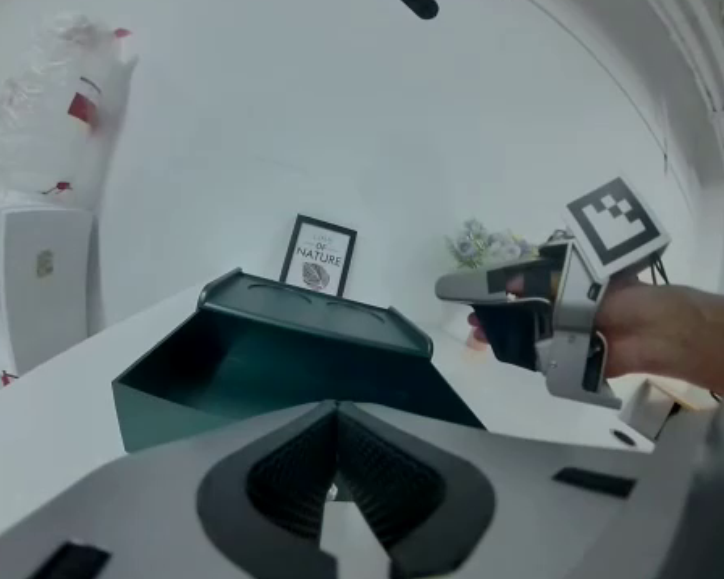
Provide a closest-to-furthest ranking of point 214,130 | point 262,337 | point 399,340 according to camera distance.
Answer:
point 262,337, point 399,340, point 214,130

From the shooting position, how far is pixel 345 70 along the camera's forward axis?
0.503 meters

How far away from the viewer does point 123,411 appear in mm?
87

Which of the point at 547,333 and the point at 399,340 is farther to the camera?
the point at 399,340

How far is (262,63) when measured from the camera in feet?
1.493

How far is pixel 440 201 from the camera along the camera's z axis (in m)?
0.634

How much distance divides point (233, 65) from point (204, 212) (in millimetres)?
407

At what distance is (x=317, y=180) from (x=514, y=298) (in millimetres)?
515

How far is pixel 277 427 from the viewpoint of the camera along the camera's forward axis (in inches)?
3.17

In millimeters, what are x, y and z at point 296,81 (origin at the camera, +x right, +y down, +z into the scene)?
(-150, -528, 487)

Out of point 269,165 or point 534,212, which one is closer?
point 269,165

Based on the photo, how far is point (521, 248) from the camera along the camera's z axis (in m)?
0.490

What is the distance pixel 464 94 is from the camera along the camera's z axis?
576mm

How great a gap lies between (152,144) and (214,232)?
30.5cm

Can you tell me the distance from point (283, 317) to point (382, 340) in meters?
0.105

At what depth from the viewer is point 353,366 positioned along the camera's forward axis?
249 mm

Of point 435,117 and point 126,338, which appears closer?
point 126,338

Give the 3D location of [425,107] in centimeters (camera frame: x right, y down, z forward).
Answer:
(18.5, -48.8, 56.7)

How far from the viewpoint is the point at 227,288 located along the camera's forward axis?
24.4 cm

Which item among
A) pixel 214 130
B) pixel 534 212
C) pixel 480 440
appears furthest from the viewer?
pixel 534 212

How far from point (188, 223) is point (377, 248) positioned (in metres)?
0.489

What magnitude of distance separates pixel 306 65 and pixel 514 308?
2.316 ft

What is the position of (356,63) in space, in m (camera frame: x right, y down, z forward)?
(0.004, -0.591, 0.504)
